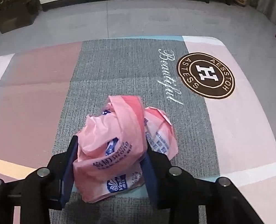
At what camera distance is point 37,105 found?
159mm

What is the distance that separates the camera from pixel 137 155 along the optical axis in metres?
0.098

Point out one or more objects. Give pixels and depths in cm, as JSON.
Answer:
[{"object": "crumpled pink plastic bag", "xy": [121, 149], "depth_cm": 9.2}, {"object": "planter box", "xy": [13, 9], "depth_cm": 92.7}]

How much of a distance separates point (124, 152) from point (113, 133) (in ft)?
0.041

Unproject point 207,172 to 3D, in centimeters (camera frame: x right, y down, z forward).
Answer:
(6.2, 5.3, 13.3)

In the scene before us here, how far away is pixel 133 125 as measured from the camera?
0.327 ft

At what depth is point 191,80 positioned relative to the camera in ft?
0.618

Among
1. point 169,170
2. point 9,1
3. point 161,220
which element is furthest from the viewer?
point 9,1

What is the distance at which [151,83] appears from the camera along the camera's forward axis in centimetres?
18.0

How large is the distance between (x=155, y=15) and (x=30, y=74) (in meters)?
1.158

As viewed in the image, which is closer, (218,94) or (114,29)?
(218,94)

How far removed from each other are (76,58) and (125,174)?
0.162m

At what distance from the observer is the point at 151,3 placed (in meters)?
1.206

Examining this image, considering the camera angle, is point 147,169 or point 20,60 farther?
point 20,60

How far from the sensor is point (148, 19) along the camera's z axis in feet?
3.488

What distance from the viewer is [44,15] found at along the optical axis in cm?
113.4

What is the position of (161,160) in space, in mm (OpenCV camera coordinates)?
(14, 27, 93)

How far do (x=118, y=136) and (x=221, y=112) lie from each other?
4.79 inches
